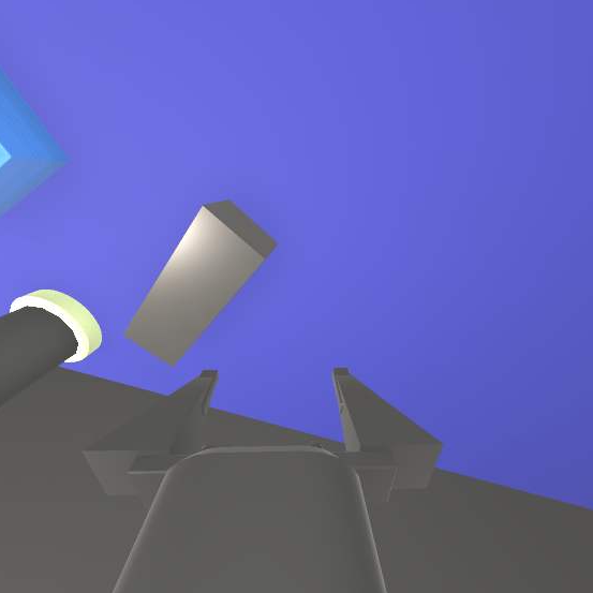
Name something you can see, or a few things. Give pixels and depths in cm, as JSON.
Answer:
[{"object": "block", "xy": [199, 280], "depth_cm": 17.6}]

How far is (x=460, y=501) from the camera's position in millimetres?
504

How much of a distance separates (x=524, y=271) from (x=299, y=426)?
29.1 cm

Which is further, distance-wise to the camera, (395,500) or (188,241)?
(395,500)

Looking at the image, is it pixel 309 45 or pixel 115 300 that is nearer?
pixel 309 45

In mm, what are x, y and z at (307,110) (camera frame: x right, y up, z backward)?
(7, 127, -159)

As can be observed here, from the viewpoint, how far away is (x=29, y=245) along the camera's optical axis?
0.769ft

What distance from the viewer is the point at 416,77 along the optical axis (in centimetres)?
14.5

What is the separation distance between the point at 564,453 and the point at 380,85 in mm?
428

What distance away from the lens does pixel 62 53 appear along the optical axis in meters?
0.161

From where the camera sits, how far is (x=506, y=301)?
0.201 m

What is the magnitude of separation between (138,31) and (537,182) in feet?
0.938

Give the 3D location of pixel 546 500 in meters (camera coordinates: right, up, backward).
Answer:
(0.586, -0.481, -0.549)

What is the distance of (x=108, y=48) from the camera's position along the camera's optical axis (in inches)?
6.17

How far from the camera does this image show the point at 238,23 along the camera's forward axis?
0.471 ft

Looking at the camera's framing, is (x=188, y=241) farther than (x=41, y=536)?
No

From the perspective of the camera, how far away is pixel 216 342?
0.262m

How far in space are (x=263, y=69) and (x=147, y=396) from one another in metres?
0.645
